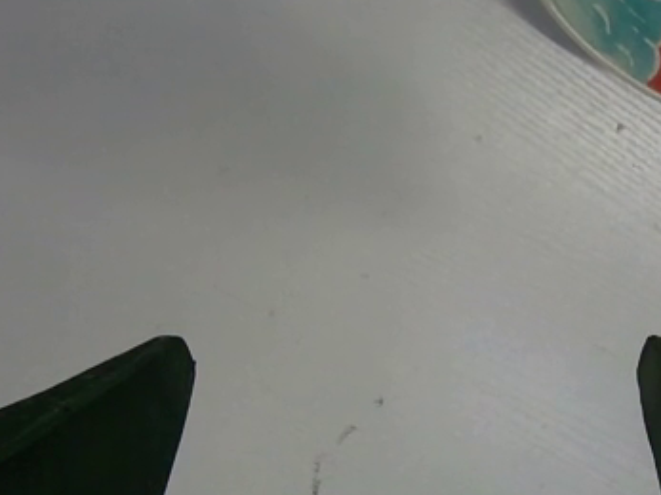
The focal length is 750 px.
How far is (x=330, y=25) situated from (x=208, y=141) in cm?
6.3

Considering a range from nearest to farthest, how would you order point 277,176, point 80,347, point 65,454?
point 65,454, point 277,176, point 80,347

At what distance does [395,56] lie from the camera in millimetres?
272

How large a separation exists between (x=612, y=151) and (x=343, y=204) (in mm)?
106

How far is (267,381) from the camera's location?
0.322 meters

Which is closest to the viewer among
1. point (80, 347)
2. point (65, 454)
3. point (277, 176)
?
point (65, 454)

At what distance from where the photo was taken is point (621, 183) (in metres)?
0.281

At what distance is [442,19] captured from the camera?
0.874 feet

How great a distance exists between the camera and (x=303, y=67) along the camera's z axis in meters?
0.276

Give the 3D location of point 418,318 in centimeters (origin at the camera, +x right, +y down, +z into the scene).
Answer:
(3.7, 3.0, 30.7)

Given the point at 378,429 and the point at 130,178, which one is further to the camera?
the point at 378,429

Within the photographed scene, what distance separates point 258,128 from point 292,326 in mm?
82

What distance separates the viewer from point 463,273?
11.76 inches

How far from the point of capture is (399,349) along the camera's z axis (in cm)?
31.3

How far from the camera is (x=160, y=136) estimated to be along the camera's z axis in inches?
11.38

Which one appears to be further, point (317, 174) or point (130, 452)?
point (317, 174)

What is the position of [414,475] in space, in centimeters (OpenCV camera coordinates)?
(3.8, 10.3, 33.3)

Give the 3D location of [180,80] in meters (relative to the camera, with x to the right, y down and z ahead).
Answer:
(-0.053, -0.060, 0.282)

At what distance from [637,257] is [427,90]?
110 millimetres

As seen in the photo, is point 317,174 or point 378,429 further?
point 378,429

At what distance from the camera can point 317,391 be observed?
322 mm

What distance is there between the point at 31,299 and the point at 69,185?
5.2 cm

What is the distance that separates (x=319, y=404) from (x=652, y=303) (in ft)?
0.488
